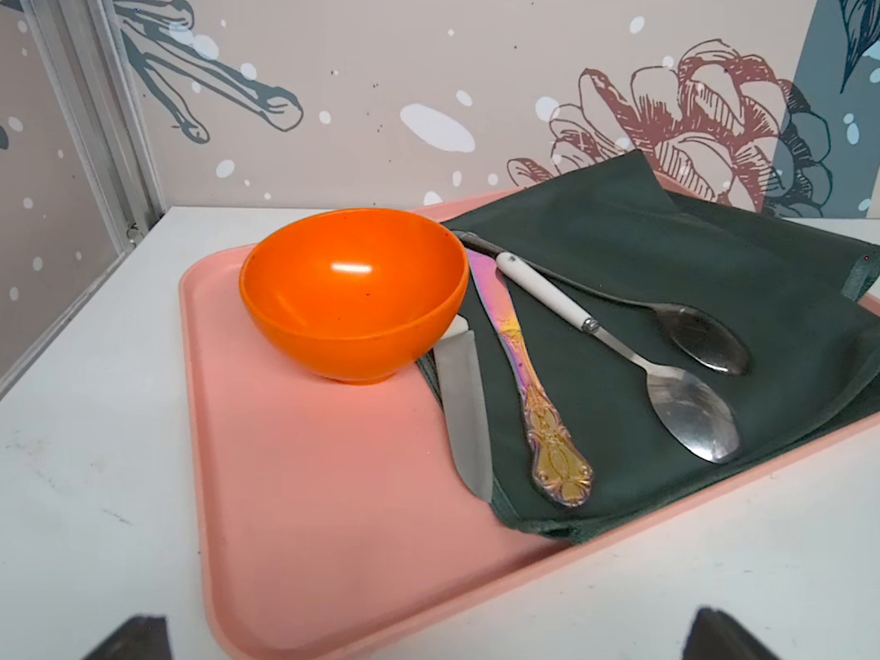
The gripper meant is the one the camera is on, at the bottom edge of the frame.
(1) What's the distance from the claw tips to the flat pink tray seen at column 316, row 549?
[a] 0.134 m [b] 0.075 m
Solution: [a]
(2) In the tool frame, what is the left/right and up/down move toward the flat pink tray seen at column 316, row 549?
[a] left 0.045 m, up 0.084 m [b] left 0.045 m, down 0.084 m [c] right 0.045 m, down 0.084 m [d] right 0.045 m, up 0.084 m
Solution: [b]
